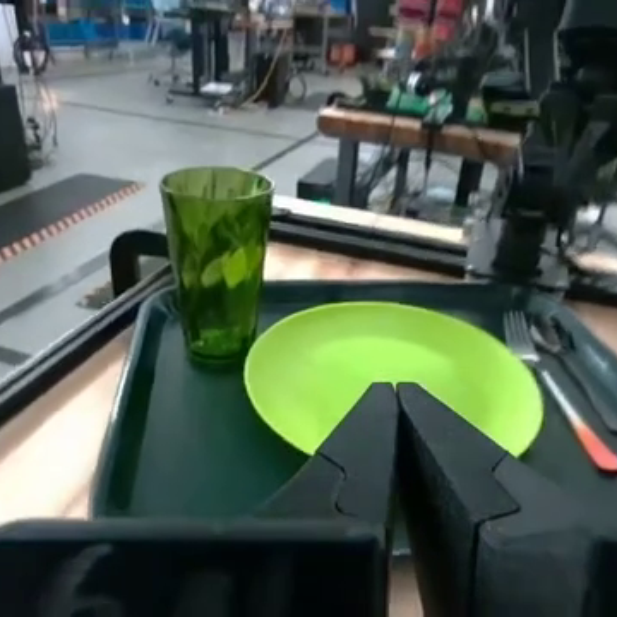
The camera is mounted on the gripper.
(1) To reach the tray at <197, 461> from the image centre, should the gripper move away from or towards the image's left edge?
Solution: towards
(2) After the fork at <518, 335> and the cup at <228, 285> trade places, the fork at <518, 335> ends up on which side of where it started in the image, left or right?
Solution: left
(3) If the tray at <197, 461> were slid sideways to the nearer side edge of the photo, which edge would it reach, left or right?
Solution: left
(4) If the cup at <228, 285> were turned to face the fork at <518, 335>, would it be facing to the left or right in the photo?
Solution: right
